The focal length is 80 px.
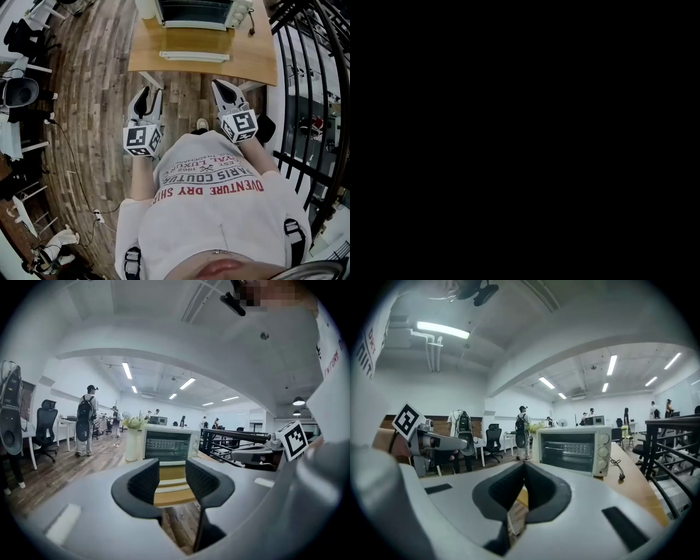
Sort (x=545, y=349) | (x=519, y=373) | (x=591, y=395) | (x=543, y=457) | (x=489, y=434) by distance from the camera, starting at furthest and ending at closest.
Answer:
(x=591, y=395), (x=489, y=434), (x=519, y=373), (x=545, y=349), (x=543, y=457)

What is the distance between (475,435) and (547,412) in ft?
15.286

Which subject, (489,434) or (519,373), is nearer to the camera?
(519,373)

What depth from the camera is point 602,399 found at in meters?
4.036

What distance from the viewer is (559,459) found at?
484mm

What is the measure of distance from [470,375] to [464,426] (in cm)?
205.8

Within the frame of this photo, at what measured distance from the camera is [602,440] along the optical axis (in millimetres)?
289

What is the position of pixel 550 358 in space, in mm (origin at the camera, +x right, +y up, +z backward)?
(391, 1041, -1167)

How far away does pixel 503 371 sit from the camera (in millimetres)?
2001

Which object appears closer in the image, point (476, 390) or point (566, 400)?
point (476, 390)

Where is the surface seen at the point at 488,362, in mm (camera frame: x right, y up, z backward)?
(-1352, 2043, -2390)

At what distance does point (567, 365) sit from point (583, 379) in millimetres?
1733

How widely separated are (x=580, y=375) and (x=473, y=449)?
5245mm

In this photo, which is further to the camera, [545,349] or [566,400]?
[566,400]

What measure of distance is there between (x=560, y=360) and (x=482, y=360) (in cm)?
253.3

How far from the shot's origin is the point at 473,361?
80.72 inches

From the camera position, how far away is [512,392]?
363.6cm

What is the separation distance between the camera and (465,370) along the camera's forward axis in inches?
85.68

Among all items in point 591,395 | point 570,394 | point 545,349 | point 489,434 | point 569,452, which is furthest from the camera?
point 570,394

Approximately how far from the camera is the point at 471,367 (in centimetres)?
229.6

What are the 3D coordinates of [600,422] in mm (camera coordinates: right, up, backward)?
(2569, -89, -2292)

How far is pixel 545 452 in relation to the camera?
0.544m

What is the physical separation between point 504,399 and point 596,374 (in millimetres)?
4765
